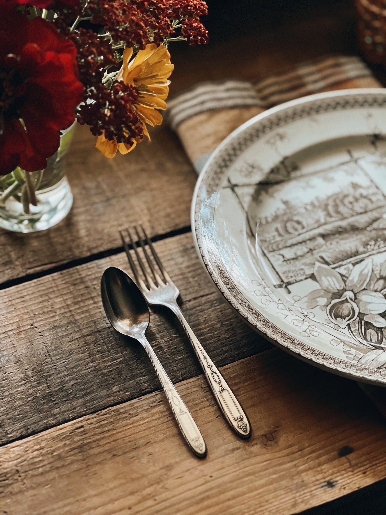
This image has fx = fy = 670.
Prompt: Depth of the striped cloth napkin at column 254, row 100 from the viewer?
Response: about 59.9 cm

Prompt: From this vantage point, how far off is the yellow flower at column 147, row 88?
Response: about 38.5 cm

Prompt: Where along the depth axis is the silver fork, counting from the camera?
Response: about 44.7 cm

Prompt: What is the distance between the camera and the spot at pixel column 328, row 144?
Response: about 52.0 cm

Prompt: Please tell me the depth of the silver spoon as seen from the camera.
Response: about 43.2 cm

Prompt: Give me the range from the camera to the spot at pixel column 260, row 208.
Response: about 48.3 cm

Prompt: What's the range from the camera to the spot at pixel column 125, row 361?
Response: about 42.7 cm

